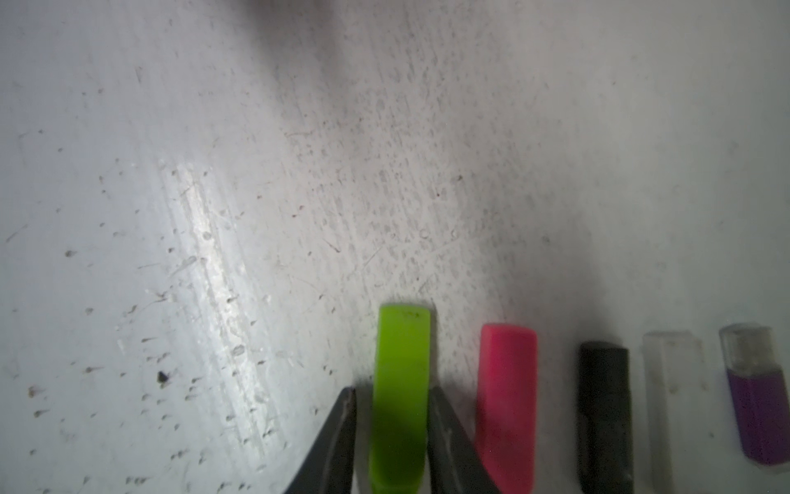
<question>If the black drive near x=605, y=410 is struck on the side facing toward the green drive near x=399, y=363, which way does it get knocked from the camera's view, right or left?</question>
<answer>Right</answer>
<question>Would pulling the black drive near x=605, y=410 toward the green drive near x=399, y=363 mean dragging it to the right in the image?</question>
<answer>No</answer>
